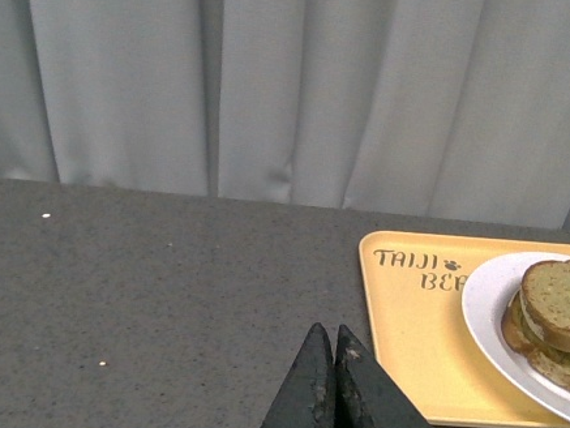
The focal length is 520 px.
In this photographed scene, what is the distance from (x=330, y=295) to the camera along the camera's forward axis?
48.0cm

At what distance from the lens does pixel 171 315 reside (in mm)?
439

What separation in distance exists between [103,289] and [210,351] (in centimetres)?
12.3

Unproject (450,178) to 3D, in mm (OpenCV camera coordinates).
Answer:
(182, -39, 579)

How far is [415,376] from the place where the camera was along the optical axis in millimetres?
401

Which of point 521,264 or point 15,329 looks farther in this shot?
point 521,264

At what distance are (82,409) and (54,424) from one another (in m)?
0.021

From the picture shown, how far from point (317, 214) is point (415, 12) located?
232 mm

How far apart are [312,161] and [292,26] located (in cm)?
14.5

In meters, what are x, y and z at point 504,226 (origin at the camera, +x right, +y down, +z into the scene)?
(0.253, 0.015, 0.605)

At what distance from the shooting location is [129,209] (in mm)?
572

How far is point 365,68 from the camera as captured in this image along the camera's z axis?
516 mm

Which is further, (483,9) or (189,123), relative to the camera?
(189,123)

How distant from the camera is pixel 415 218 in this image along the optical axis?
1.972ft

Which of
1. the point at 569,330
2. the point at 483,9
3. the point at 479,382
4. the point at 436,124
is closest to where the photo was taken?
the point at 569,330

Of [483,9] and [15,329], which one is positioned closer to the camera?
[15,329]

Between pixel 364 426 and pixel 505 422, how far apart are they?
1.123 feet

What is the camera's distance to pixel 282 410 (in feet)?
0.236

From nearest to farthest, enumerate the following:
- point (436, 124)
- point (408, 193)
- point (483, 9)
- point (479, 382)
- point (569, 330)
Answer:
point (569, 330) < point (479, 382) < point (483, 9) < point (436, 124) < point (408, 193)

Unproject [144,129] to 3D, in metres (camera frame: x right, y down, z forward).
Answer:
(-0.152, -0.090, 0.565)

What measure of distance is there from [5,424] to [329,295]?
0.278m

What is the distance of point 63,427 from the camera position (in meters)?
0.340

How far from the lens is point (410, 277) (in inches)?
19.96
